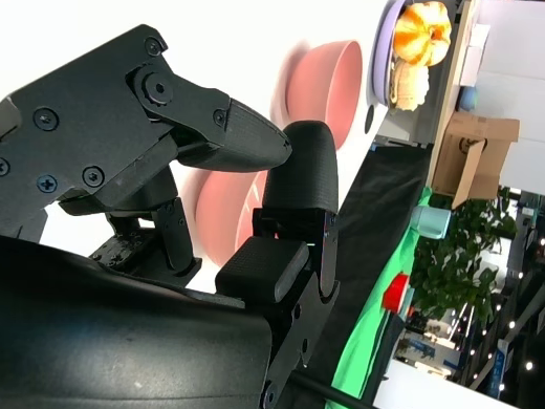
Input: dist the pink bowl near <326, 85> to the point at <449, 203>? (in feet) Return JSON.
Output: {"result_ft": 6.5}
Input: dist the point at <84, 195> to the point at <541, 251>? (in feet) Return JSON.
Output: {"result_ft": 18.4}
Input: dist the point at <537, 349> to the point at <172, 7>? (in feet) Return JSON.
Output: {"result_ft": 18.9}
Input: dist the point at <483, 276> to the point at <541, 246>? (in feet) Return JSON.
Output: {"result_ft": 5.0}
Input: How far away from the viewer does the pink bowl near <326, 85> sit? (in feet) Return JSON.
Output: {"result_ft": 1.3}
Input: Which object, the point at <541, 251> or the point at <84, 195>, has more distance to the camera? Return JSON.
Output: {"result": "point at <541, 251>"}
Input: Depth reading at the point at <172, 7>? (in feet) Return JSON.
Output: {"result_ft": 0.9}
Input: Would you say the point at <541, 246> sits under 20 feet away from the camera? Return JSON.
Output: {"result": true}
